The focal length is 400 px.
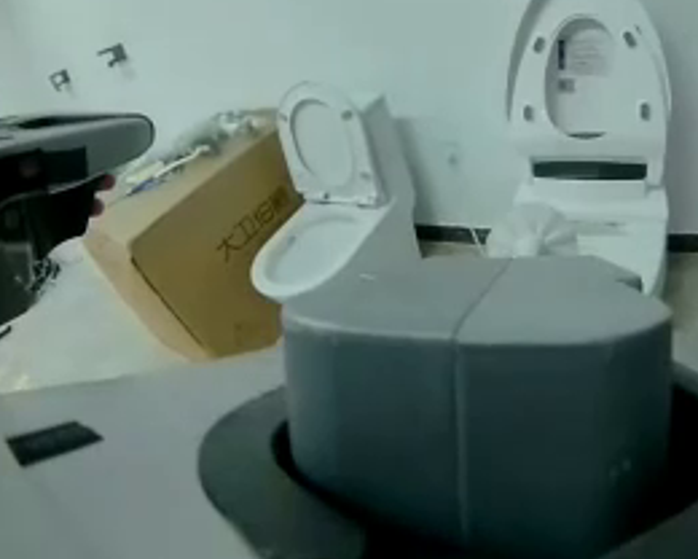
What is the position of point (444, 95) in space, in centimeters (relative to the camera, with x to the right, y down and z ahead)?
(28.2, -58.0, 119.8)

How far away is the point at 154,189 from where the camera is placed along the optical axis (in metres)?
1.464

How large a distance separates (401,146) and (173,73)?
133.6 cm

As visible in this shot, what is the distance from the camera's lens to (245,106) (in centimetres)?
180.7

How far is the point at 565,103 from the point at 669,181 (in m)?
0.473

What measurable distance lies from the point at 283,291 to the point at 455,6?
37.88 inches

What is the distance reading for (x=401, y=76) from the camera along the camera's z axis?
1.239m

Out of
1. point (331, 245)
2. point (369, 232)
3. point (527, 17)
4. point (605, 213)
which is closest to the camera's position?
point (527, 17)

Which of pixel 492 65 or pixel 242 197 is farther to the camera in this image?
pixel 242 197

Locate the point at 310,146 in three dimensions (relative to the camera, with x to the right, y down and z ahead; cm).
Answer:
(-14.6, -43.3, 137.9)

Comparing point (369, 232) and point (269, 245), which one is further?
point (269, 245)

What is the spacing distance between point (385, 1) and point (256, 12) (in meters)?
0.601

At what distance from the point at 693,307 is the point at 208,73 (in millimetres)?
2197

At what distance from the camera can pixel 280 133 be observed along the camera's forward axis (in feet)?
4.611

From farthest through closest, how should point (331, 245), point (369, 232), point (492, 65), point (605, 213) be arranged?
point (331, 245)
point (369, 232)
point (492, 65)
point (605, 213)

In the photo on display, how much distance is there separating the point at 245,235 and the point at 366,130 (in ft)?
1.927

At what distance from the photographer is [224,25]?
155.4cm

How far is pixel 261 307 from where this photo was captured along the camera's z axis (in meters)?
1.626

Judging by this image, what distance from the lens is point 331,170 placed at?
4.521 feet

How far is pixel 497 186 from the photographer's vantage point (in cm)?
134.6

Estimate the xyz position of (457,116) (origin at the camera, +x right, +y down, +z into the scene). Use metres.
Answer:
(0.335, -0.519, 1.229)

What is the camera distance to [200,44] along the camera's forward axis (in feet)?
5.644

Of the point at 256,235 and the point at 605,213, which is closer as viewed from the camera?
the point at 605,213
